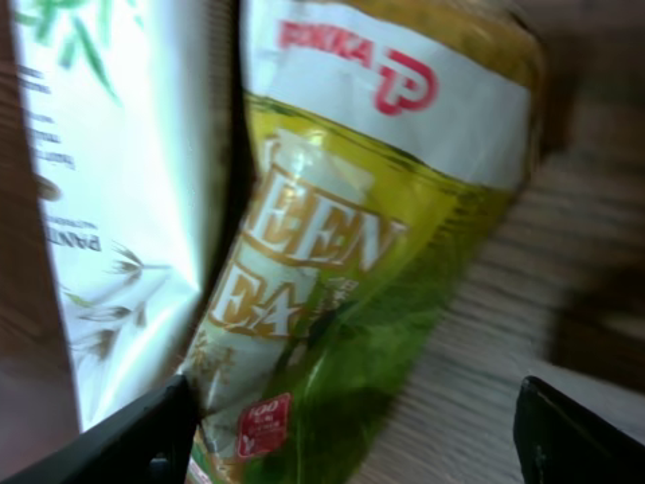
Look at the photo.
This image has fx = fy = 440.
Query: Compared with pixel (22, 379), is pixel (480, 166) closer to the camera? Answer yes or no.
Result: Yes
Query: Using depth, how far is pixel (22, 379) from pixel (480, 166)?
Result: Around 36.9 cm
Query: Of pixel (7, 258) and pixel (172, 94), which is a longer way from the camera?
Result: Pixel (7, 258)
